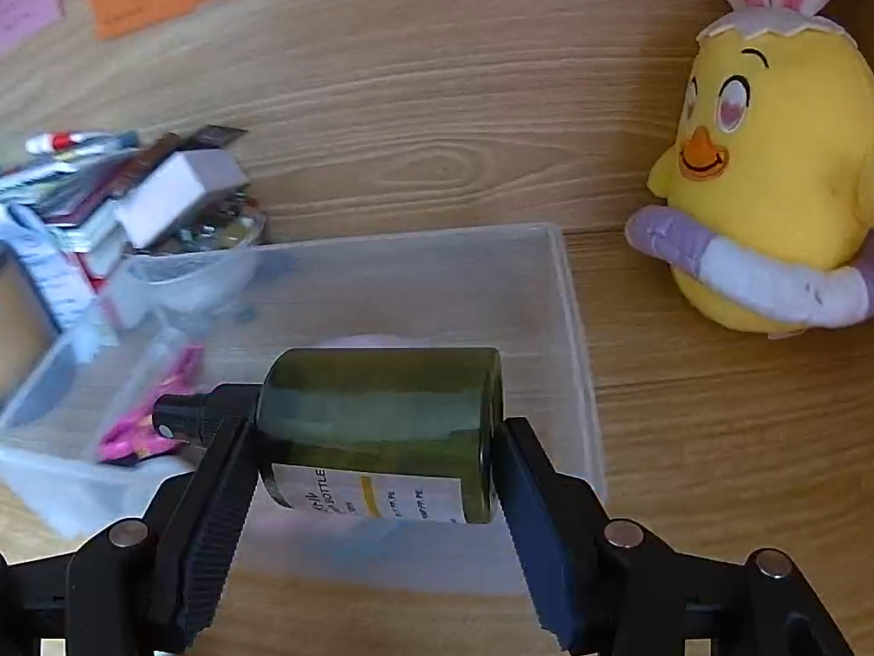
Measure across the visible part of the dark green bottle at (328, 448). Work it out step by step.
True size ≈ 3.7 cm
Edges: (328, 349), (328, 512)
Size in pixels = 512 - 349 = 163 px
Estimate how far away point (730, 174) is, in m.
0.208
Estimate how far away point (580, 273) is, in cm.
34.1
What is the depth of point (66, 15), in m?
0.337
